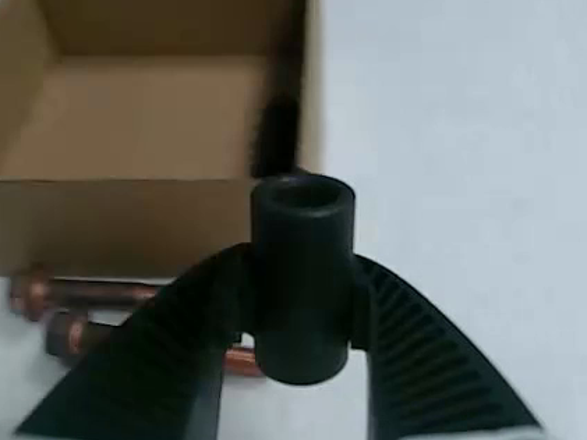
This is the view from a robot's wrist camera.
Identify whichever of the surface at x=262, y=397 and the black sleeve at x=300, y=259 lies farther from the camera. the surface at x=262, y=397
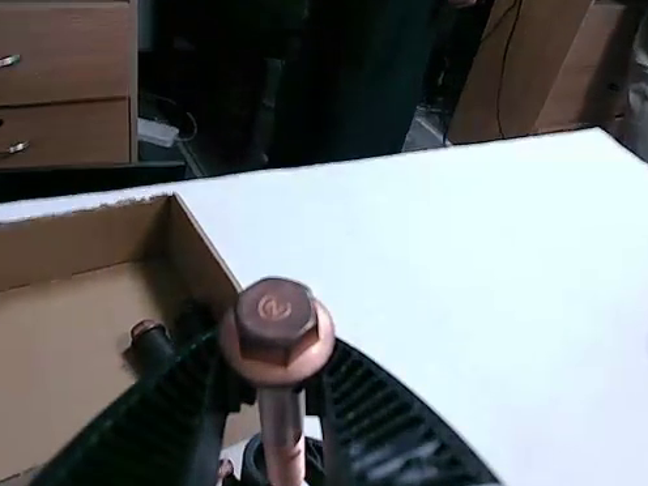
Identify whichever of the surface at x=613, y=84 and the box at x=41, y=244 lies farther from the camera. the surface at x=613, y=84
